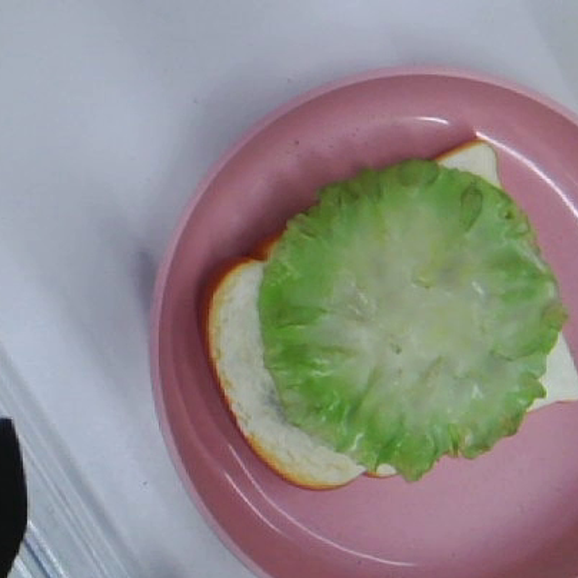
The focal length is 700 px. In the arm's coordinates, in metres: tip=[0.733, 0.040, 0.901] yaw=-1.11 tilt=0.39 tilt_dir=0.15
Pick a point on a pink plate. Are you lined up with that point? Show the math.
Pink plate: pixel (464, 548)
Going straight down, the gripper lands at: (251, 365)
Gap right in the picture ≈ 0.090 m
Gap up in the picture ≈ -0.076 m
Picture right, in the arm's axes = (cos(yaw), sin(yaw)) = (cos(-1.11), sin(-1.11)) = (0.445, -0.896)
Picture up, in the arm's axes = (-sin(yaw), cos(yaw)) = (0.896, 0.445)
Move = gap right × picture right + gap up × picture up = 0.090 × (0.445, -0.896) + (-0.076) × (0.896, 0.445) = (-0.028, -0.114) m
New position = tip + move = (0.733, 0.040) + (-0.028, -0.114) = (0.705, -0.074) m
Length of the move = √((-0.028)² + (-0.114)²) = 0.117 m
Lined up (within 0.02 m)? 0.117 ≥ 0.02, so no
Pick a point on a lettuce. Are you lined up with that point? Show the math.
Lettuce: pixel (411, 308)
Going straight down, the gripper lands at: (251, 365)
Gap right in the picture ≈ 0.058 m
Gap up in the picture ≈ 0.023 m
Picture right, in the arm's axes = (cos(yaw), sin(yaw)) = (cos(-1.11), sin(-1.11)) = (0.445, -0.896)
Picture up, in the arm's axes = (-sin(yaw), cos(yaw)) = (0.896, 0.445)
Move = gap right × picture right + gap up × picture up = 0.058 × (0.445, -0.896) + 0.023 × (0.896, 0.445) = (0.046, -0.042) m
New position = tip + move = (0.733, 0.040) + (0.046, -0.042) = (0.779, -0.002) m
Length of the move = √(0.046² + (-0.042)²) = 0.062 m
Lined up (within 0.02 m)? 0.062 ≥ 0.02, so no
